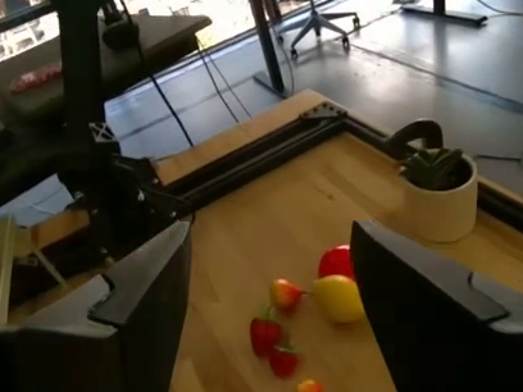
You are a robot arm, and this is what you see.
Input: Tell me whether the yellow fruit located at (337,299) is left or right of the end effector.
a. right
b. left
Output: a. right
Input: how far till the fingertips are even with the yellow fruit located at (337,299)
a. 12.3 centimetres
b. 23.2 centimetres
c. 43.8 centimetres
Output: b. 23.2 centimetres
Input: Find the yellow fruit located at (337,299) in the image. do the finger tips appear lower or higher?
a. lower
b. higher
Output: b. higher
